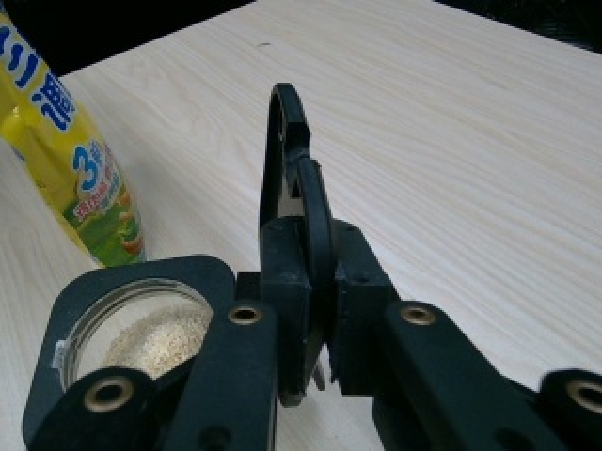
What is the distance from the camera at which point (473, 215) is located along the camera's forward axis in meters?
0.29

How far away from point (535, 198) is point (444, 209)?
64mm

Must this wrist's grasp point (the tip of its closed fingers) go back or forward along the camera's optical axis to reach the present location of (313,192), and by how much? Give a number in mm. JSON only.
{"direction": "back", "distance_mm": 20}

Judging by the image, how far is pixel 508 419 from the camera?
51 millimetres

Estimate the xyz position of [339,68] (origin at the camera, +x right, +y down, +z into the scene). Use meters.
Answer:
(0.039, -0.160, 0.420)

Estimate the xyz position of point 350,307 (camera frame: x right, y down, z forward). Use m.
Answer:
(0.009, 0.016, 0.079)

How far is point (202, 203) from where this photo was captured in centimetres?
30.2

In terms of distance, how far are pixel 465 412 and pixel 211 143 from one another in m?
0.33

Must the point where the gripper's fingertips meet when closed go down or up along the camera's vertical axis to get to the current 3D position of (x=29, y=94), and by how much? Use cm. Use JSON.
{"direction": "up", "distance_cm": 6.2}

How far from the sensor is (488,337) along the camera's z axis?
23.1 cm

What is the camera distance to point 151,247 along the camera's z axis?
0.909ft

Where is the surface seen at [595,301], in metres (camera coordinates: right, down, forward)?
(0.167, 0.043, 0.244)

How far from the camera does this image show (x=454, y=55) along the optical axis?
429 millimetres

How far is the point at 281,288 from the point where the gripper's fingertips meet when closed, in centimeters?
3.5

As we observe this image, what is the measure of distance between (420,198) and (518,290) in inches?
3.45

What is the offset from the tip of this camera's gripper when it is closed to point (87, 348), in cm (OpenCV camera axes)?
(-8.3, 4.1, 3.8)

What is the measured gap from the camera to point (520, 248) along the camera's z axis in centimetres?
26.9

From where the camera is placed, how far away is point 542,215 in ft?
0.94

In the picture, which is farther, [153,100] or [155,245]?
[153,100]

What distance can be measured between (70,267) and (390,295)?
25.6 cm

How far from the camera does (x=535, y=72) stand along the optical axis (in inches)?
15.84

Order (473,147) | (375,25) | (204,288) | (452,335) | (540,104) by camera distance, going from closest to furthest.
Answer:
(452,335)
(204,288)
(473,147)
(540,104)
(375,25)

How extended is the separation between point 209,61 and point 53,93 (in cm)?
29.1

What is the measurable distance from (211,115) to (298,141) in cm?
28.6

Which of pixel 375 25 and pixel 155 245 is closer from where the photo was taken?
pixel 155 245

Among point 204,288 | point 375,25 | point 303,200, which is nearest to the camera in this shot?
point 303,200

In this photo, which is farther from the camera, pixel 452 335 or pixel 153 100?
pixel 153 100
